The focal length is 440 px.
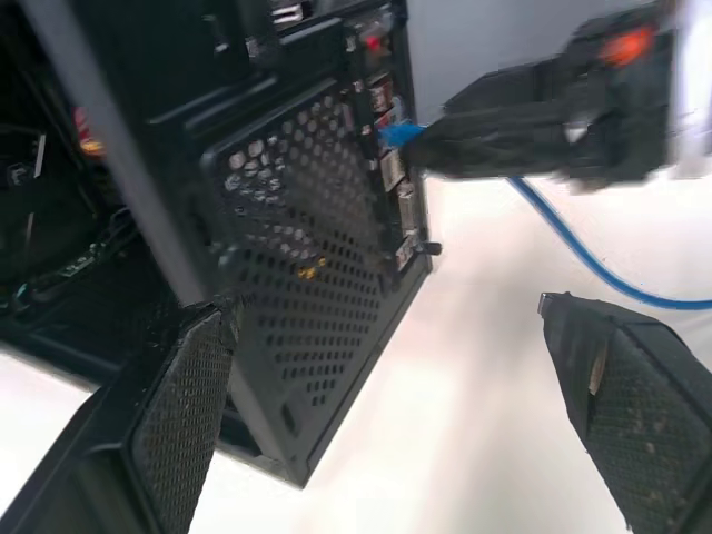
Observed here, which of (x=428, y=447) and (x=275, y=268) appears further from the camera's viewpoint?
(x=428, y=447)

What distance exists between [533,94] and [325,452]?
19.7cm

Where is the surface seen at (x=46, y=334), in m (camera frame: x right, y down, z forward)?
(-0.258, 0.053, 0.361)

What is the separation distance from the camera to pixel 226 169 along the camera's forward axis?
0.148 metres

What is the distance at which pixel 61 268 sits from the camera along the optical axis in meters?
0.419

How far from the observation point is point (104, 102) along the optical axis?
11.3cm

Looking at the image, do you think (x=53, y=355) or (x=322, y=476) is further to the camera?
(x=53, y=355)

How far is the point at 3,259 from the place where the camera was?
1.258 feet

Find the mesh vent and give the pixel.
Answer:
(300,255)

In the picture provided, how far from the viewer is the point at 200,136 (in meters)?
0.138

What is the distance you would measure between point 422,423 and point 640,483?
0.172m

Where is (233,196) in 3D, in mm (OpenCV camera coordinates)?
(-43, -26, 153)

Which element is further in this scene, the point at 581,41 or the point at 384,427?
the point at 384,427

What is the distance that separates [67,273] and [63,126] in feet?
0.450

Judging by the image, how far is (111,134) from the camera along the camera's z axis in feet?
0.385

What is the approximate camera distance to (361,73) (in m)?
0.213

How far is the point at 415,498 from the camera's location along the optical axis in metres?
0.201

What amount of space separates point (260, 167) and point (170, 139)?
0.040m
